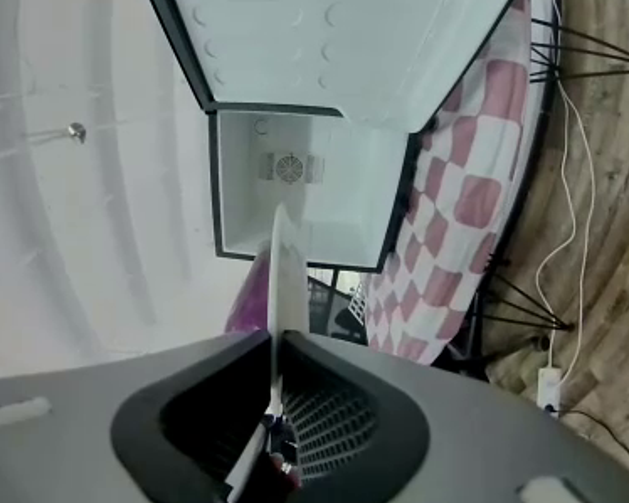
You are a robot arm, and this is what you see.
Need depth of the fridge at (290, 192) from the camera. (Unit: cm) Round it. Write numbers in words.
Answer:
eighty-one centimetres
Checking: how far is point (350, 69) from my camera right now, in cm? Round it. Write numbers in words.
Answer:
thirty-four centimetres
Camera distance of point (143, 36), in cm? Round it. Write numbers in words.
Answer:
two hundred thirty-four centimetres
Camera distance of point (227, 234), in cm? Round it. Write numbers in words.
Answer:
sixty-seven centimetres
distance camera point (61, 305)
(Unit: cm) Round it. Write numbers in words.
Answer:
two hundred twenty-two centimetres
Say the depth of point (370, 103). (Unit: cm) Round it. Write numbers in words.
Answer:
forty centimetres
